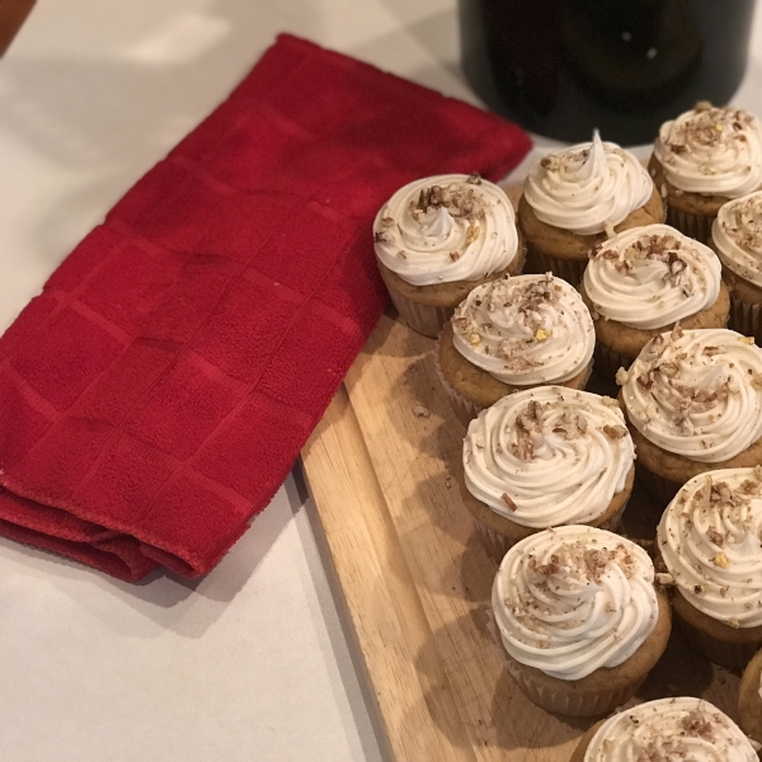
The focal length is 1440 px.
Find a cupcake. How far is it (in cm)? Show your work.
Pixel: (578, 617)
Opposite edges: (560, 528), (598, 714)
Apparent size = √((598 − 560)² + (714 − 528)²) = 190 px
Physical size ≈ 7.1 cm
Distance = focal length × physical size / apparent size = 1440 × 7.1 / 190 = 53.8 cm
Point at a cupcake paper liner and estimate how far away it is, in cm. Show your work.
Pixel: (558, 696)
Opposite edges: (487, 630), (612, 710)
Apparent size = √((612 − 487)² + (710 − 630)²) = 148 px
Physical size ≈ 5.7 cm
Distance = focal length × physical size / apparent size = 1440 × 5.7 / 148 = 55.5 cm
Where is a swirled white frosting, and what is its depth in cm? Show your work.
Pixel: (548, 456)
Opposite edges: (464, 465), (634, 447)
Apparent size = √((634 − 464)² + (465 − 447)²) = 171 px
Physical size ≈ 6.8 cm
Distance = focal length × physical size / apparent size = 1440 × 6.8 / 171 = 57.3 cm
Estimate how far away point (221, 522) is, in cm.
60.2
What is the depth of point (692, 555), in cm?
54.9
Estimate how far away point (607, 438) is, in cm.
57.8
